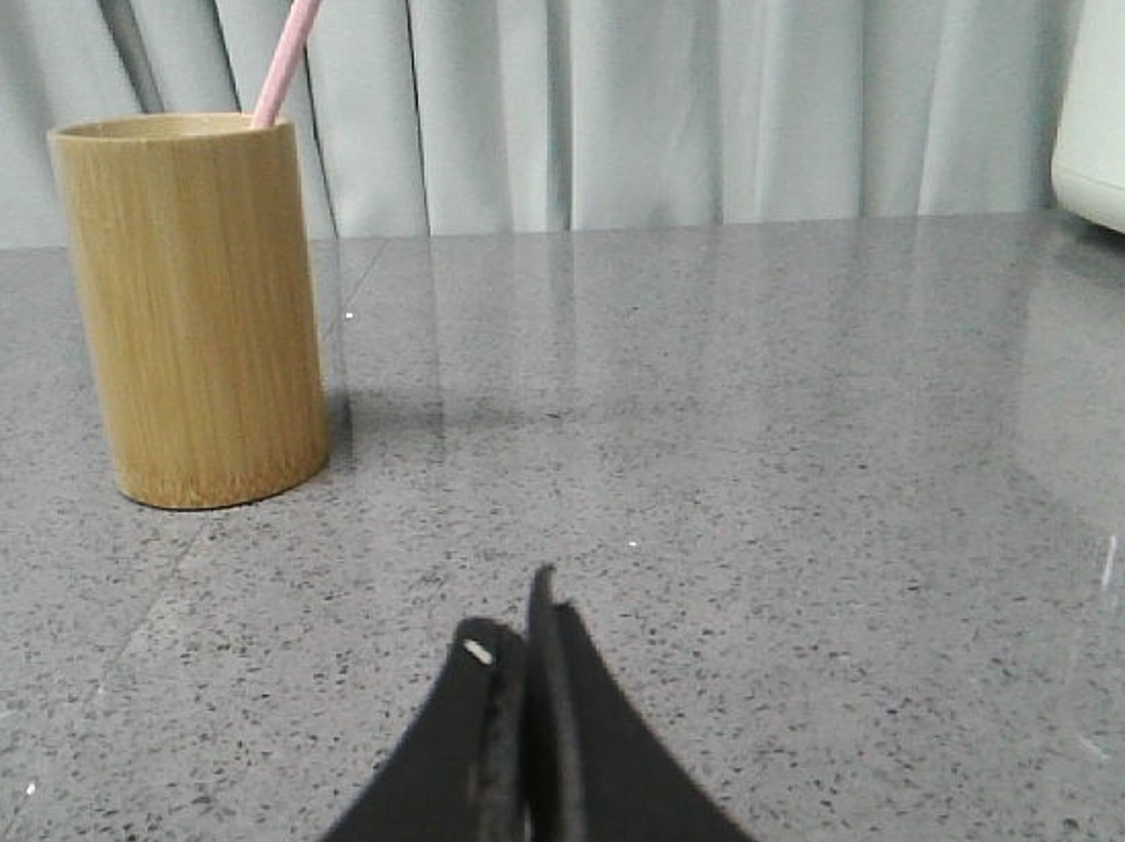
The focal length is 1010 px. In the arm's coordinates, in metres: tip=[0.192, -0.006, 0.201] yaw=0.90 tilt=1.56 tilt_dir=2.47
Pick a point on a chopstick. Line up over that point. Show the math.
Chopstick: at (298, 33)
Where the gripper would land: (527, 691)
Gap right in the picture: about -0.065 m
Gap up in the picture: about 0.249 m
Picture right, in the arm's axes = (cos(yaw), sin(yaw)) = (cos(0.90), sin(0.90)) = (0.622, 0.783)
Picture up, in the arm's axes = (-sin(yaw), cos(yaw)) = (-0.783, 0.622)
Move = gap right * picture right + gap up * picture up = -0.065 * (0.622, 0.783) + 0.249 * (-0.783, 0.622) = (-0.235, 0.104) m
New position = tip + move = (0.192, -0.006) + (-0.235, 0.104) = (-0.043, 0.098) m
Distance to move = sqrt((-0.235)^2 + 0.104^2) = 0.257 m
Lined up to begin with (within 0.02 m)? 0.257 >= 0.02, so no
